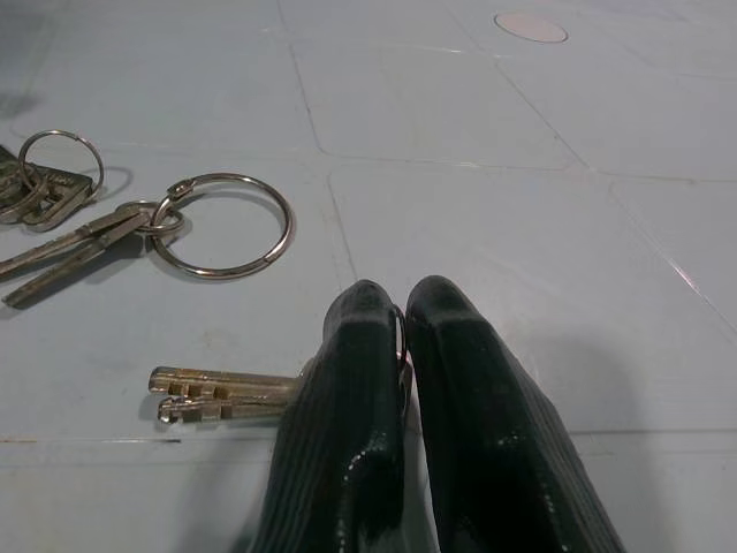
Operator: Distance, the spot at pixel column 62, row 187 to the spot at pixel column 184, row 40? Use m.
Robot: Somewhere around 0.115 m.
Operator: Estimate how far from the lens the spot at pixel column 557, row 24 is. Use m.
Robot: About 0.311 m from the camera.
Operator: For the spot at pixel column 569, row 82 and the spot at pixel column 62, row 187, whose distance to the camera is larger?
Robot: The spot at pixel column 569, row 82, I'd say.
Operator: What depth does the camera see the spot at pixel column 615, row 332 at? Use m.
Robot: Approximately 0.137 m.
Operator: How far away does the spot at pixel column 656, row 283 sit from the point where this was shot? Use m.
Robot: Roughly 0.153 m from the viewpoint.
